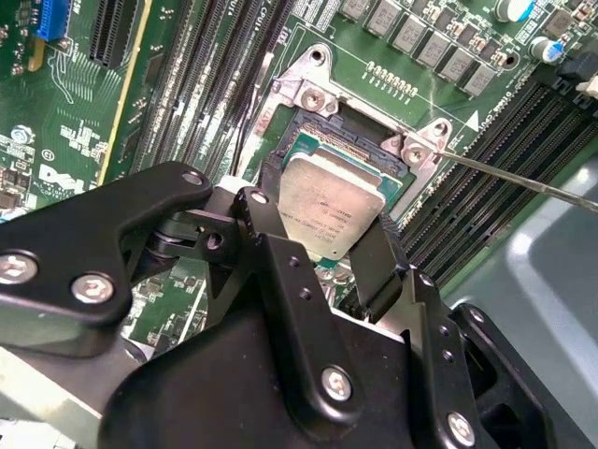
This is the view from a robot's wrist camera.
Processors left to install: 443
Find the distance between the thin rod seen at 522,183 and the camera. Use mm. Return JSON.
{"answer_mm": 106}
From where this photo was taken, how far away is the cpu seen at 329,200? Use mm. Return JSON.
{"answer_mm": 147}
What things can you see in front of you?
A processor, a CPU socket, memory slots, a circuit board and black gripper fingers
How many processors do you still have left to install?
443 processors
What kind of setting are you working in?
Inside an open computer, over its motherboard
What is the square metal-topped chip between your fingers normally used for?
Processing data in a computer
